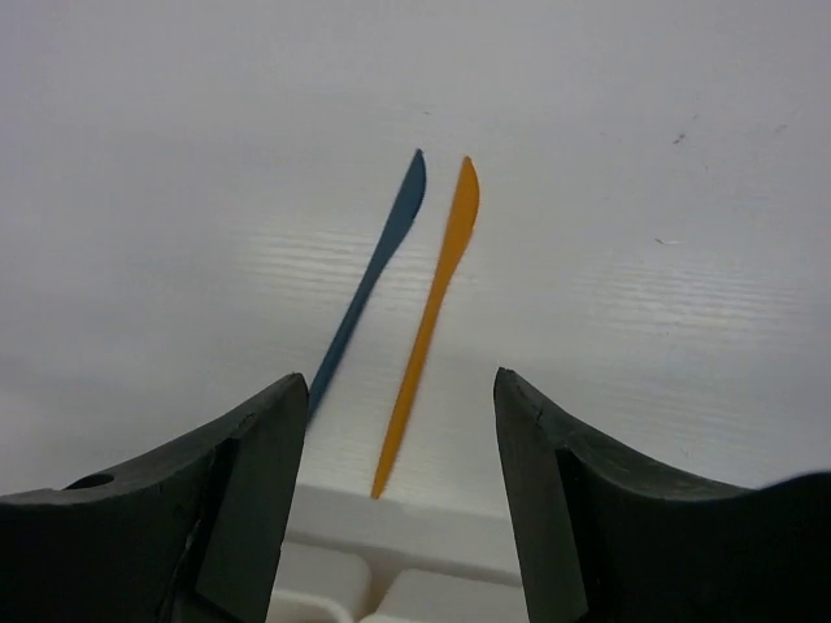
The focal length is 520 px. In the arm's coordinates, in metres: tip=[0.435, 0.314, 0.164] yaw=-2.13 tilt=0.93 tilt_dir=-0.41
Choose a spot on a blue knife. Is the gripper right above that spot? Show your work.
Blue knife: pixel (370, 279)
Where the gripper would land: (455, 361)
Gap right in the image ≈ -0.044 m
Gap up in the image ≈ 0.044 m
Image right, in the arm's axes = (cos(yaw), sin(yaw)) = (cos(-2.13), sin(-2.13)) = (-0.531, -0.848)
Image up, in the arm's axes = (-sin(yaw), cos(yaw)) = (0.848, -0.531)
Move = gap right × image right + gap up × image up = -0.044 × (-0.531, -0.848) + 0.044 × (0.848, -0.531) = (0.061, 0.014) m
New position = tip + move = (0.435, 0.314) + (0.061, 0.014) = (0.496, 0.328) m
Distance to move = √(0.061² + 0.014²) = 0.063 m
Lined up (within 0.02 m)? 0.063 ≥ 0.02, so no
